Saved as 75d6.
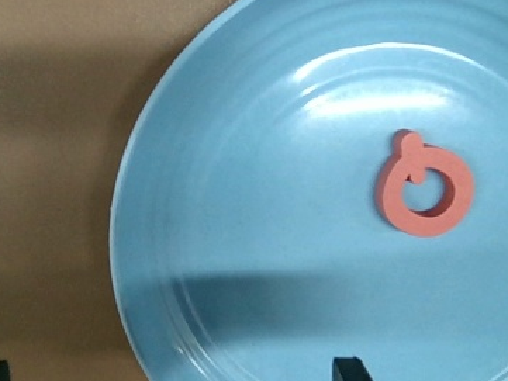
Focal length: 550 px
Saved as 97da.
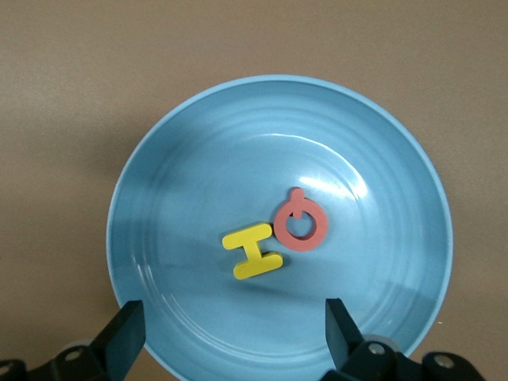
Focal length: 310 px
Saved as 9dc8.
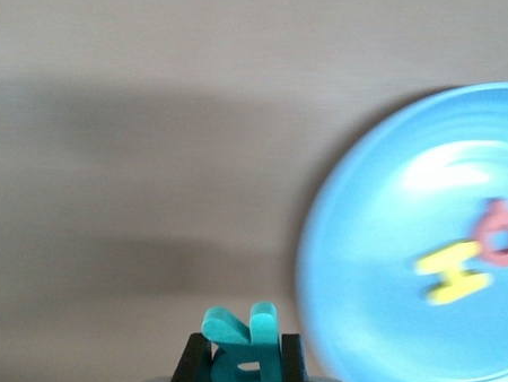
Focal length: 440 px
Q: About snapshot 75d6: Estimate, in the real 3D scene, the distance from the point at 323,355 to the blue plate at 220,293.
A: 4.8 cm
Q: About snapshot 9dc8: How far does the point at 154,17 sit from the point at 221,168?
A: 8.6 cm
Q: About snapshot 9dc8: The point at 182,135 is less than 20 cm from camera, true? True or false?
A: False
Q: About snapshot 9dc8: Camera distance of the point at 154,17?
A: 22.9 cm
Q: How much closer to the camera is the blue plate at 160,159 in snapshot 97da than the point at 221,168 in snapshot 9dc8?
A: 6.0 cm
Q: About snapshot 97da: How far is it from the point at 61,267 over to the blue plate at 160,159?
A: 10.8 cm
